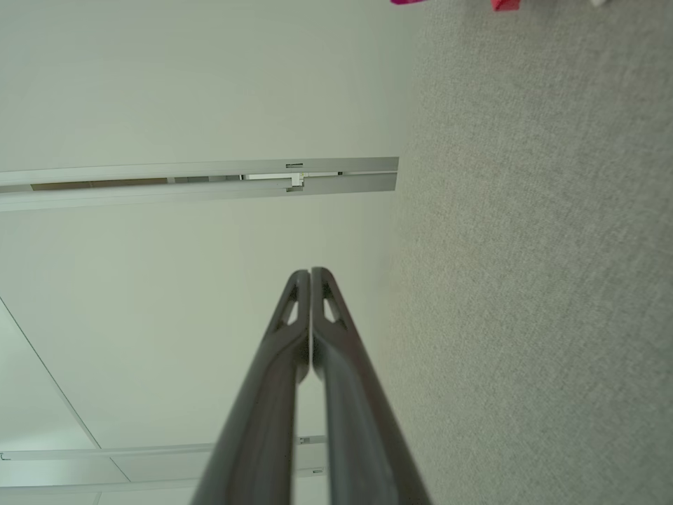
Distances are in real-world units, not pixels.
| distance the spot at column 20, row 386 to the spot at column 352, row 130 | 125 cm |
| camera range to the spot at column 638, row 421 | 14 cm |
| depth to the spot at column 20, row 386 | 96 cm |
| the spot at column 605, row 423 vs the spot at column 352, row 130 closest | The spot at column 605, row 423 |
| camera range to the spot at column 39, row 92 | 58 cm |
| the spot at column 601, row 38 range from camera | 15 cm |
| measured depth of the spot at column 359, row 205 | 78 cm |
